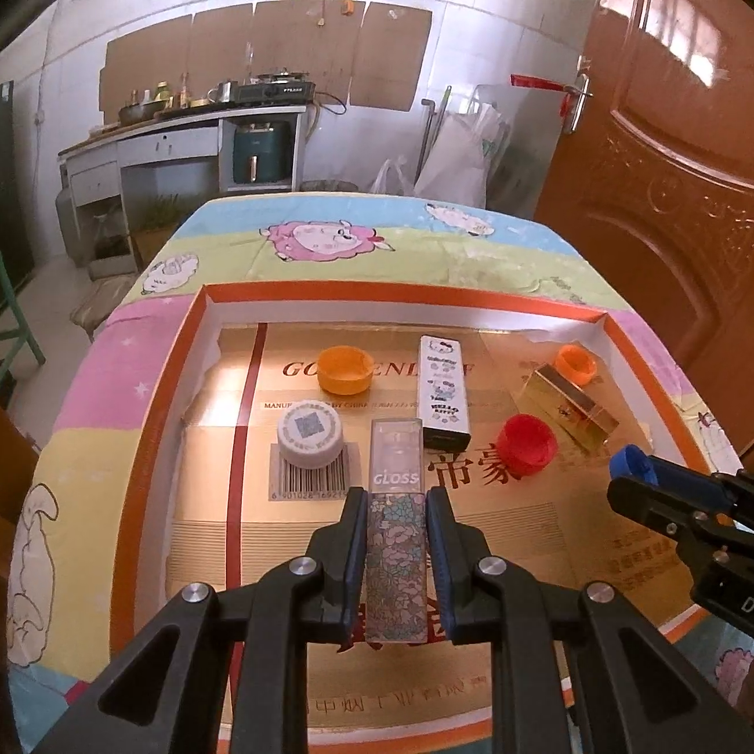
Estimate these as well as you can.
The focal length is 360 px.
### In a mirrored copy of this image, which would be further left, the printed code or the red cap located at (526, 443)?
The red cap

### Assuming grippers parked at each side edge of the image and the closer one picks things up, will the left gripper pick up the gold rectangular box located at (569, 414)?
No

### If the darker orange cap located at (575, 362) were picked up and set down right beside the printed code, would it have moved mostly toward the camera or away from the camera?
Toward the camera

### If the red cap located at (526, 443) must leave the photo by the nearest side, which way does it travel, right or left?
Right

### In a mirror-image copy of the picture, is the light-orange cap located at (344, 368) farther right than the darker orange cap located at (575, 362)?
Yes

